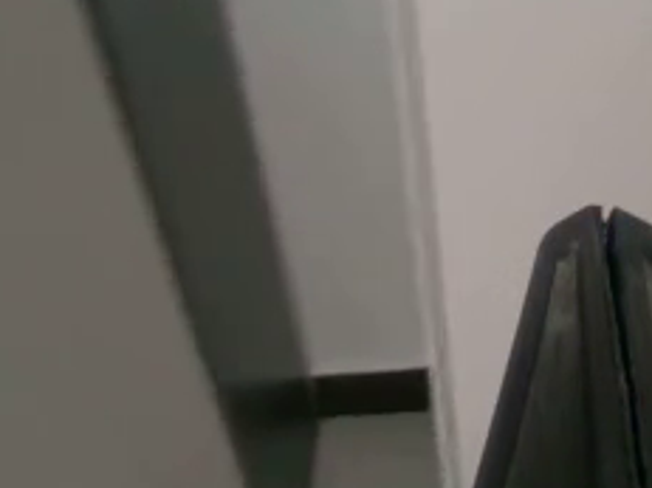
Q: How far into the scene is pixel (639,176), counting from the camera?
A: The camera's distance to pixel (639,176) comes out to 23.0 in.
Q: Tell me how far into the scene pixel (114,368) sits, measured from the camera.
A: The camera is separated from pixel (114,368) by 28.5 in.
Q: Tell me the distance from the viewpoint to pixel (193,66).
A: The camera's distance to pixel (193,66) comes out to 28.0 in.
Q: From the camera, how far is pixel (111,478)?
A: The range from the camera to pixel (111,478) is 32.0 in.
